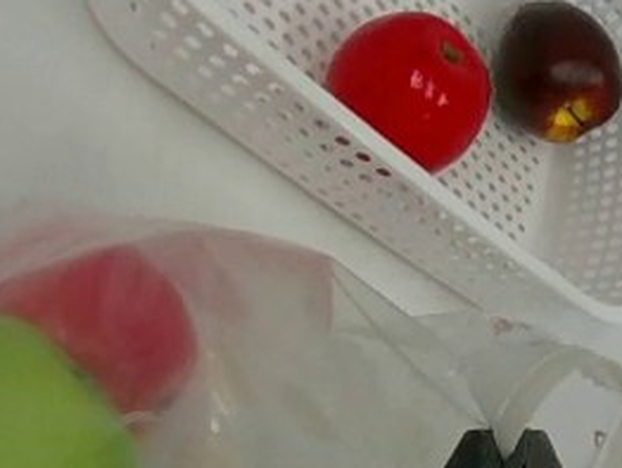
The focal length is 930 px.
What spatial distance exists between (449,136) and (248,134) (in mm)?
96

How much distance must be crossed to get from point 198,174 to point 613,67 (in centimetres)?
26.0

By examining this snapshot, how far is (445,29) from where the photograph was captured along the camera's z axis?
0.456 meters

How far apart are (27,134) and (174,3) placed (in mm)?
79

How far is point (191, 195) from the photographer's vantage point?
1.406ft

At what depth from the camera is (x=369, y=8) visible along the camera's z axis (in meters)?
0.529

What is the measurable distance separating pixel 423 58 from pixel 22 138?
0.579 feet

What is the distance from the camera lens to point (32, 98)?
39.9cm

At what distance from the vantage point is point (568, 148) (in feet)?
1.954

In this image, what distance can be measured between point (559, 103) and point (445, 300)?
136 mm

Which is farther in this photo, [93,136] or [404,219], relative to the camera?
[404,219]

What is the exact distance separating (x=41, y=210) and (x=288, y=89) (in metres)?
0.106

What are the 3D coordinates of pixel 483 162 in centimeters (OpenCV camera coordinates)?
(10.3, -4.3, 55.3)

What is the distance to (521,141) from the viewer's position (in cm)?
58.0

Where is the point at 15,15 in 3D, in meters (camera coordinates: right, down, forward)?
(-0.113, -0.084, 0.405)

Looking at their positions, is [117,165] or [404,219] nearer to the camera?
[117,165]

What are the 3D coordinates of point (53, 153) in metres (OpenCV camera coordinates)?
(-0.099, -0.030, 0.397)

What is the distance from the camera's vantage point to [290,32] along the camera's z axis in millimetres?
489

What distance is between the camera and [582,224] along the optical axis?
1.822 feet

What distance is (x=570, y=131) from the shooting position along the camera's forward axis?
546mm
